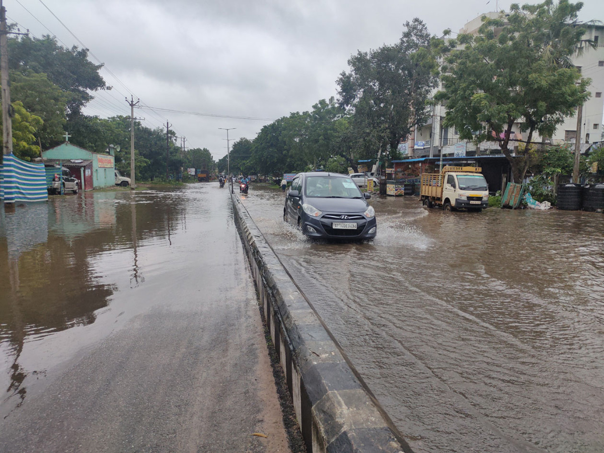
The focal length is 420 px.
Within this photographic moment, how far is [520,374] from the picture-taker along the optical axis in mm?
3285

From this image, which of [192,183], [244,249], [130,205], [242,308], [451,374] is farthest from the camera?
[192,183]

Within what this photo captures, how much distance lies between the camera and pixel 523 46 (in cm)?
2100

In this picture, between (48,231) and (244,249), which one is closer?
(244,249)

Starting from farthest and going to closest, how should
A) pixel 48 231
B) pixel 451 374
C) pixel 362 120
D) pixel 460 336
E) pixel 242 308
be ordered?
1. pixel 362 120
2. pixel 48 231
3. pixel 242 308
4. pixel 460 336
5. pixel 451 374

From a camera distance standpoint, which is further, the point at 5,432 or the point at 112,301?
the point at 112,301

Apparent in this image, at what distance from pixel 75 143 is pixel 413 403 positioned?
163ft

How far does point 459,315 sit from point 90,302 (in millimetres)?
4334

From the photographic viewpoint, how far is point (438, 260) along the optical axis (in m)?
7.62

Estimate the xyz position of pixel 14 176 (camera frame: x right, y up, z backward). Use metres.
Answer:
(-13.74, 2.37, -20.19)

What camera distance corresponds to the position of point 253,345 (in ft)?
12.8

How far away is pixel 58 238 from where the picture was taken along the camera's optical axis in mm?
9805

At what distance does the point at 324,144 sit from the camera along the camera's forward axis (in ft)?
180

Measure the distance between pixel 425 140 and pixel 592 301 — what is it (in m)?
45.8

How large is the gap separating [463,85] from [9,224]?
814 inches

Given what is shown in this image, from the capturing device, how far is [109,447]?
241 centimetres

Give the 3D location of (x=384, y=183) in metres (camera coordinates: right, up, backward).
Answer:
(7.15, 3.67, -36.44)

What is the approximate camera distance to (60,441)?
2461 mm

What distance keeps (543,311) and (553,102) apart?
2022 cm

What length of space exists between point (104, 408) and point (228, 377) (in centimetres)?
88

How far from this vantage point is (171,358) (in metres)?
3.59

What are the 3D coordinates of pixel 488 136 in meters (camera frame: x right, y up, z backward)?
(10.21, 4.95, -23.11)

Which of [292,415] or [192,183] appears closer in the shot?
[292,415]
